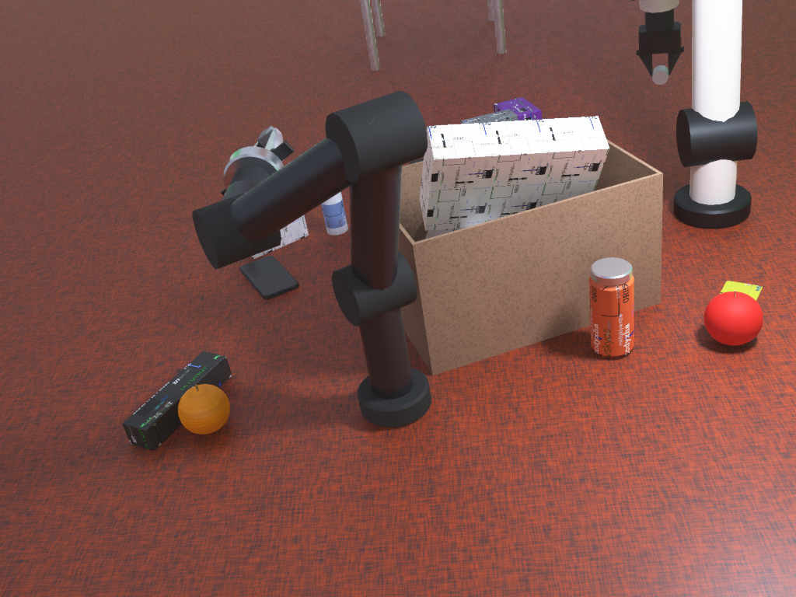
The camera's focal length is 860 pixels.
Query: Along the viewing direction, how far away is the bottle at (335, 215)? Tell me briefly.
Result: Roughly 167 cm from the viewpoint.
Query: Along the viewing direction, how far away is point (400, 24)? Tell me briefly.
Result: Roughly 300 cm from the viewpoint.
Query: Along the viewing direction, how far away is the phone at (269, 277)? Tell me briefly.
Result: Roughly 157 cm from the viewpoint.
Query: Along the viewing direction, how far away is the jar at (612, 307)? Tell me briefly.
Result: Roughly 118 cm from the viewpoint.
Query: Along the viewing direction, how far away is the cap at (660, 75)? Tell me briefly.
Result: Roughly 181 cm from the viewpoint.
